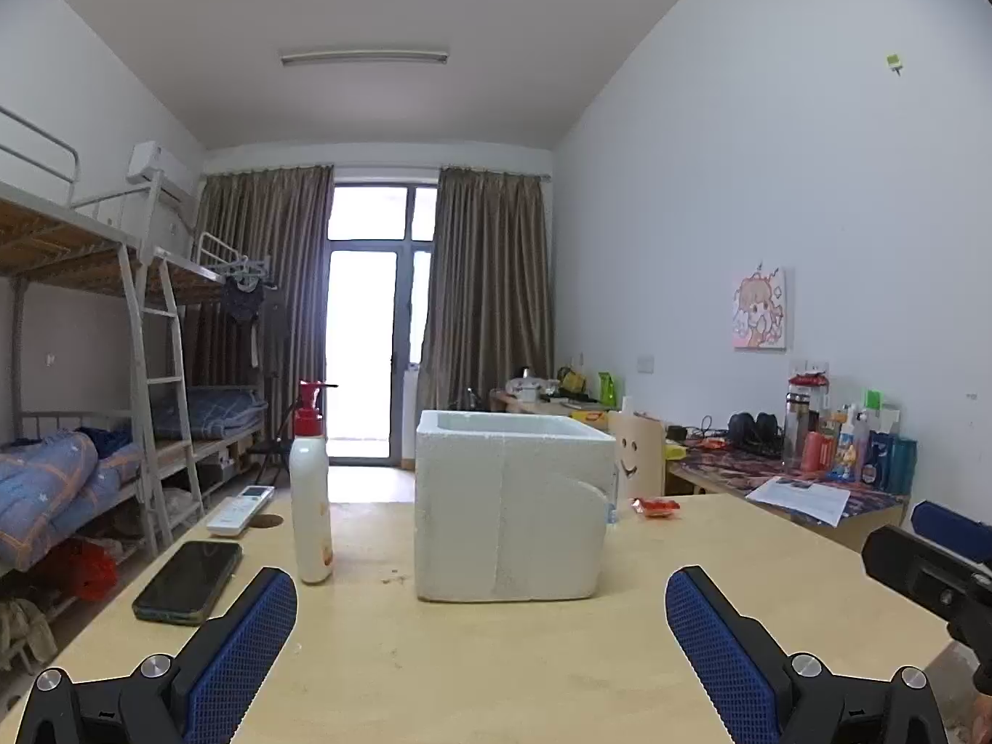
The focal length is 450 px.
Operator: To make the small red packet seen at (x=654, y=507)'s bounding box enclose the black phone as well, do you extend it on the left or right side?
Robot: left
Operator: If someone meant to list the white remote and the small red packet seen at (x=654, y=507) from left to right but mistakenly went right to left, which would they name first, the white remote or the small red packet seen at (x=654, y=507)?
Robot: the small red packet
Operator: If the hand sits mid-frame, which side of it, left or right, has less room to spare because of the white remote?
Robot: left
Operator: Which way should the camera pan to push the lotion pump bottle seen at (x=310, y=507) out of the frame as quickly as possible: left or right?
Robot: right
